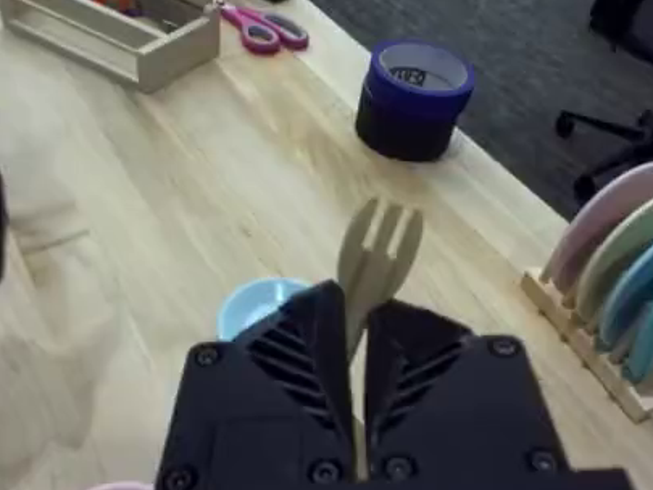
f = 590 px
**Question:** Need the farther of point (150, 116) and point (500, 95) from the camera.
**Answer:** point (500, 95)

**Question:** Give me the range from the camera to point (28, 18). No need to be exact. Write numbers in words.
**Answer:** two feet

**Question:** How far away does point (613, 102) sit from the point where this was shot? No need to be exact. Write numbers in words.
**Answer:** eight feet

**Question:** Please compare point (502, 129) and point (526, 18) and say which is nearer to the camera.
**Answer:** point (502, 129)

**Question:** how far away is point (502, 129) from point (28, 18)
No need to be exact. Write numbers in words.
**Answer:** six feet

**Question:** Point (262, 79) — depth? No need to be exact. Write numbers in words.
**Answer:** two feet

